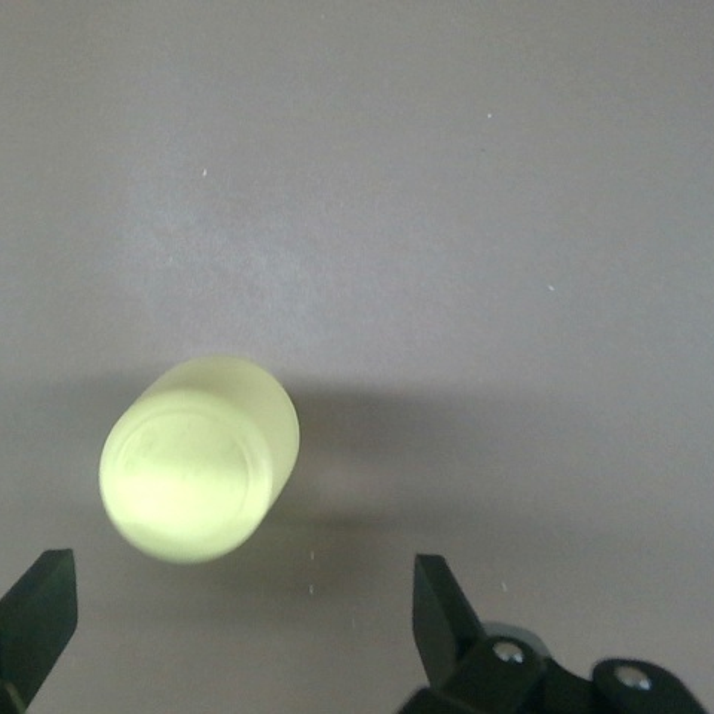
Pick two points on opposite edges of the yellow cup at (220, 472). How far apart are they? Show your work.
Real size: about 5.7 cm
Edges: (128, 409), (271, 508)
Apparent size = sqrt((271 - 128)^2 + (508 - 409)^2) = 174 px
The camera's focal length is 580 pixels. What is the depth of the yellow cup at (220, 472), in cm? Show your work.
Distance = focal length * real size / apparent size = 580 * 5.7 / 174 = 19.0 cm
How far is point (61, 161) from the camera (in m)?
0.266
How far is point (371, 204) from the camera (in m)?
0.263
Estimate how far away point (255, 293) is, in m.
0.266
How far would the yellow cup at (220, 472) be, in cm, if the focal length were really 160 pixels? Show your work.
Distance = focal length * real size / apparent size = 160 * 5.7 / 174 = 5.2 cm
